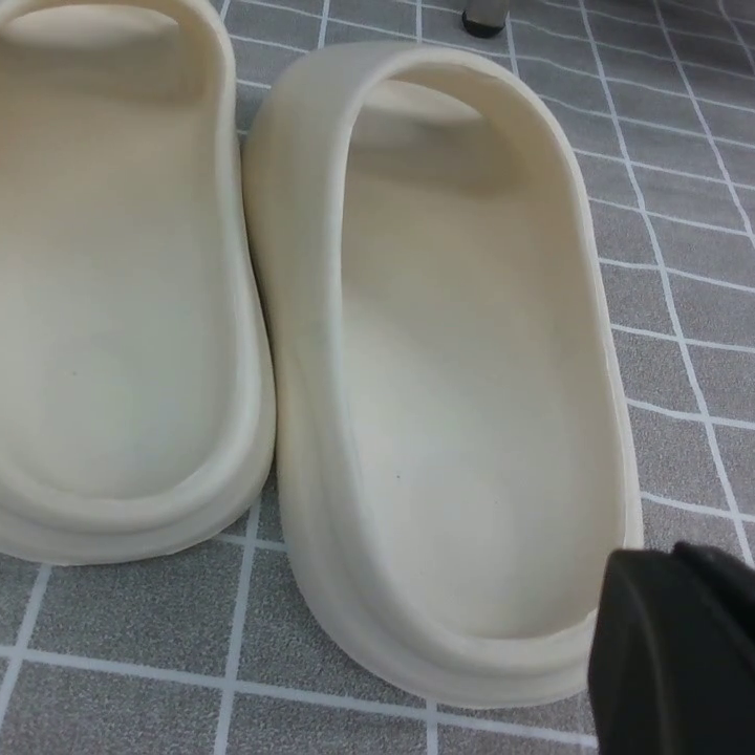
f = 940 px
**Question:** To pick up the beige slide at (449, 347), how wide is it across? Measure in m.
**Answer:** The beige slide at (449, 347): about 0.096 m.

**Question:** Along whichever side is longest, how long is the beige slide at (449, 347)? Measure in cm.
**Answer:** Estimated 18.1 cm.

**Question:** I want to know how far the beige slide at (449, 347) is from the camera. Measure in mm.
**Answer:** 292 mm from the camera.

